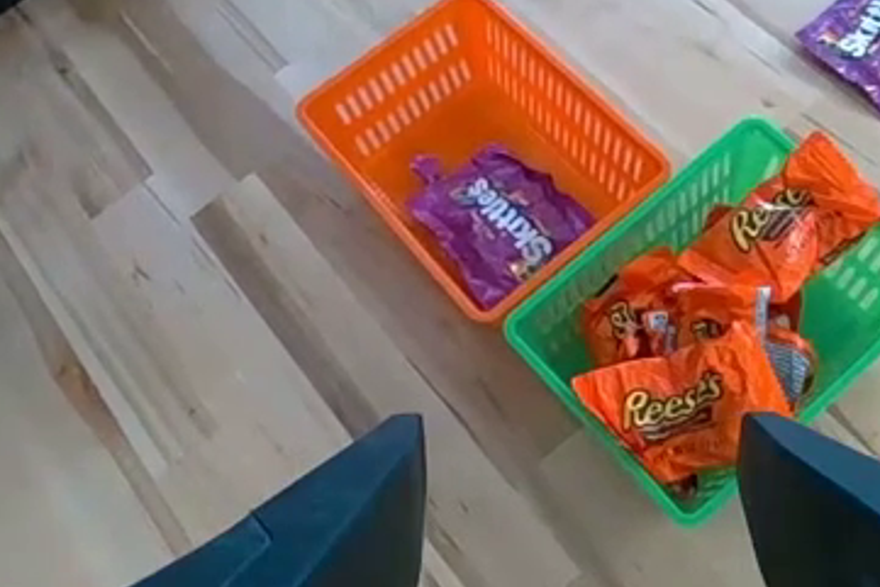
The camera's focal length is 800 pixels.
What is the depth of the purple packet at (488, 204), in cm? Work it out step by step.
Physical size ≈ 6.0 cm
Opposite edges: (439, 247), (529, 169)
Apparent size = √((529 - 439)² + (247 - 169)²) = 119 px
Distance from the camera = focal length × physical size / apparent size = 800 × 6.0 / 119 = 40.3 cm
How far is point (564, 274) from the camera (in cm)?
33.8
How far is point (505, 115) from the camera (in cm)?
43.3
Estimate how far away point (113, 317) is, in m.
0.420
